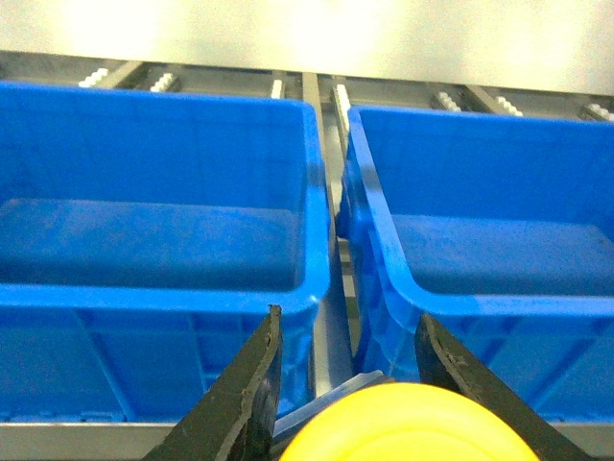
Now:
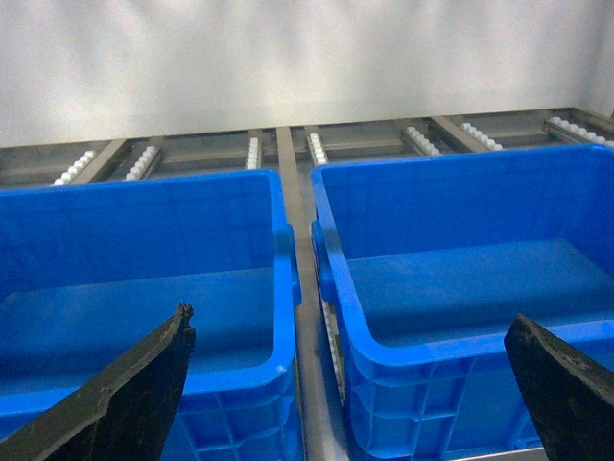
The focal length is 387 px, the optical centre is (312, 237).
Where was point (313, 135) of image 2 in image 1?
[340, 86]
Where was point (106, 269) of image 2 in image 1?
[113, 187]
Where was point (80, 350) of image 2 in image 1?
[80, 265]
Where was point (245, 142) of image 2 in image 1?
[268, 83]
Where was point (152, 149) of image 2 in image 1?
[169, 76]
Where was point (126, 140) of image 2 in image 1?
[142, 63]
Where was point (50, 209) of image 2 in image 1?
[61, 111]
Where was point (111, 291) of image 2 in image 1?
[117, 211]
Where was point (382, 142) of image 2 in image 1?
[410, 104]
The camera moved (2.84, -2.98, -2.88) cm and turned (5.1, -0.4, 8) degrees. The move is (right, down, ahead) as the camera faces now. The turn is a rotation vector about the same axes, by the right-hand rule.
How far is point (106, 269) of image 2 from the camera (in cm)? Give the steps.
Match in image 1: (113, 187)
Lens distortion: small
Without the rotation = (113, 187) rotated by (-5.1, 0.4, -8) degrees = (115, 249)
Shift in y = 249 - 269 = -20 px
Pixels from centre = 249 - 237 = 12 px
Depth = (focal length * move down - pixels from centre * move ahead) / shift = (387 * (-2.98) - 12 * (-2.88)) / (-20) = (-1153.26 - (-34.56)) / (-20) = -1118.7 / (-20) = 55.9 cm
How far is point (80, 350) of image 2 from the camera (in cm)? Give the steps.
Match in image 1: (80, 265)
Lens distortion: small
Without the rotation = (80, 265) rotated by (-5.1, 0.4, -8) degrees = (89, 332)
Shift in y = 332 - 350 = -18 px
Pixels from centre = 332 - 237 = 95 px
Depth = (focal length * move down - pixels from centre * move ahead) / shift = (387 * (-2.98) - 95 * (-2.88)) / (-18) = (-1153.26 - (-273.6)) / (-18) = -879.66 / (-18) = 48.9 cm
